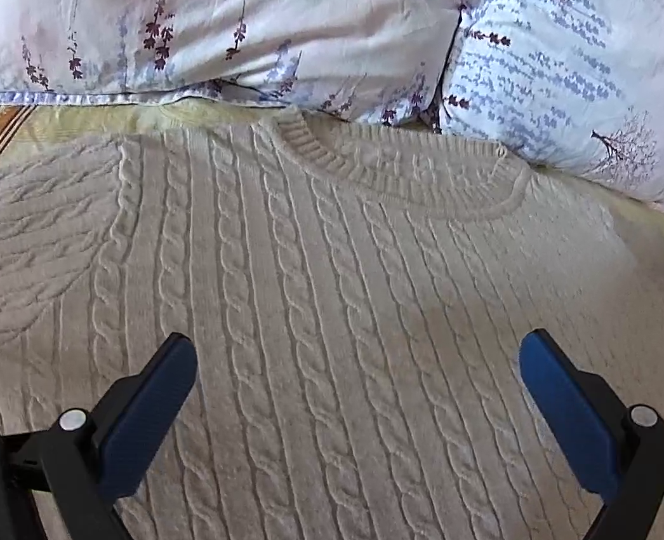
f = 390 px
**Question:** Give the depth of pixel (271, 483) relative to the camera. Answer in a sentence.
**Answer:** Along the camera's viewing axis, pixel (271, 483) is 5.2 in out.

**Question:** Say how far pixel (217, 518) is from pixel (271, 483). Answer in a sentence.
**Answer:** The Euclidean distance from pixel (217, 518) to pixel (271, 483) measures 1.0 in.

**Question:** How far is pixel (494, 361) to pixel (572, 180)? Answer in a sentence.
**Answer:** In the real scene, pixel (494, 361) and pixel (572, 180) are separated by 11.2 in, point to point.

